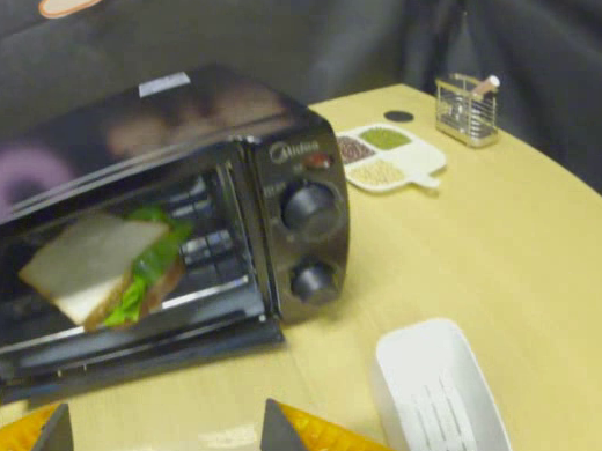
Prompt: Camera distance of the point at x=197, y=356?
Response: About 25.7 centimetres from the camera.

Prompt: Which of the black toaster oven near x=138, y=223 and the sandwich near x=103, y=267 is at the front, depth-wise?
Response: The nearer one is the sandwich.

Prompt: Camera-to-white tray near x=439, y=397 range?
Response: Maybe 24.8 centimetres.

